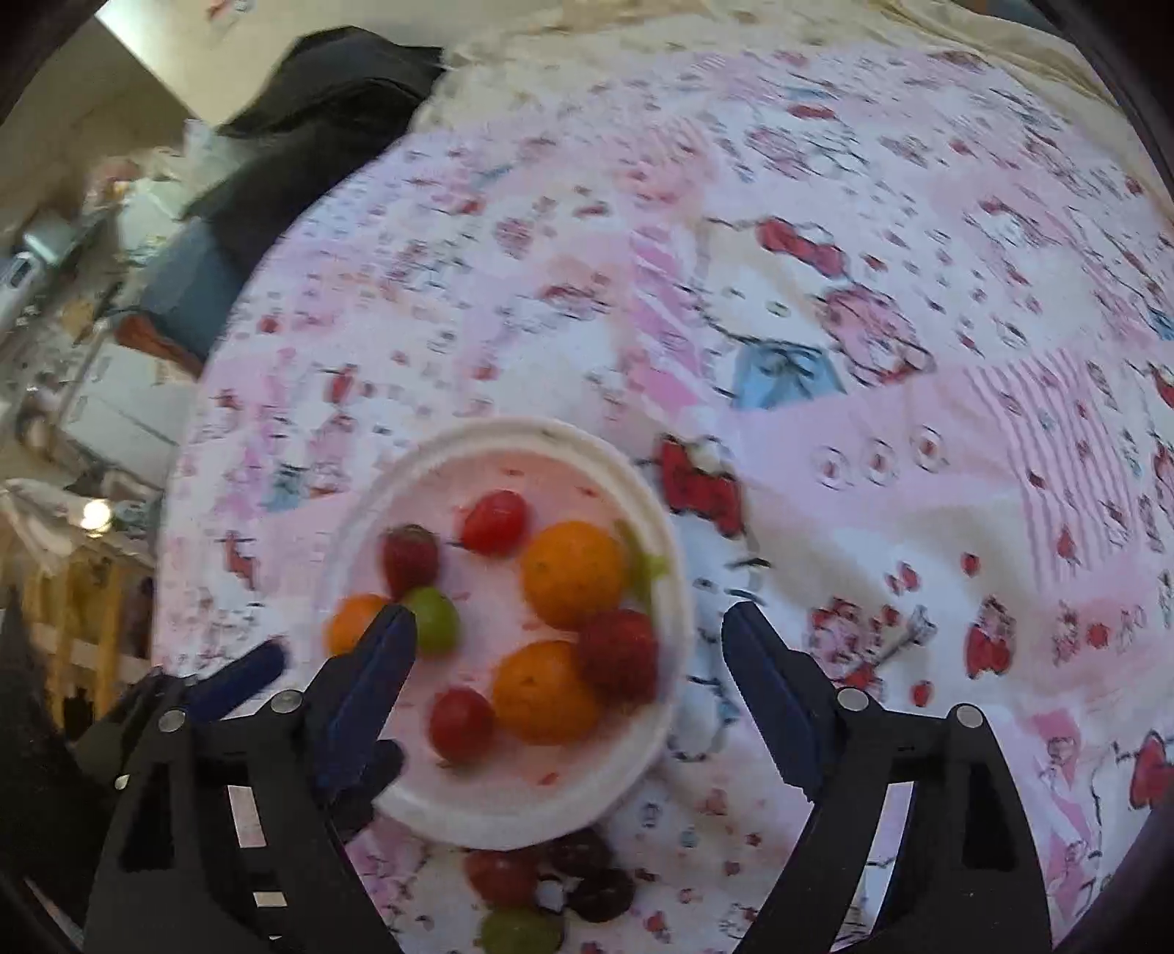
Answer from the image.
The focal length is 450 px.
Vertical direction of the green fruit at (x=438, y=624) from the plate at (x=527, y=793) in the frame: up
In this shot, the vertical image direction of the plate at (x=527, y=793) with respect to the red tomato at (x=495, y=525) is down.
